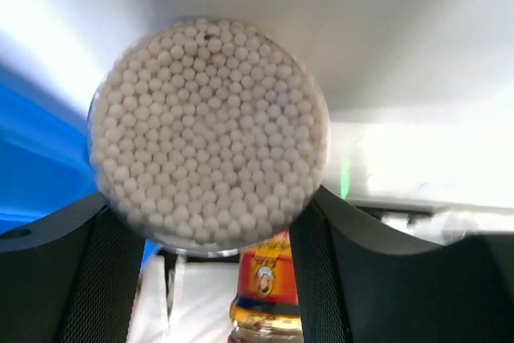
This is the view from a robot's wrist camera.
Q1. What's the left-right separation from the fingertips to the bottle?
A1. 28 mm right

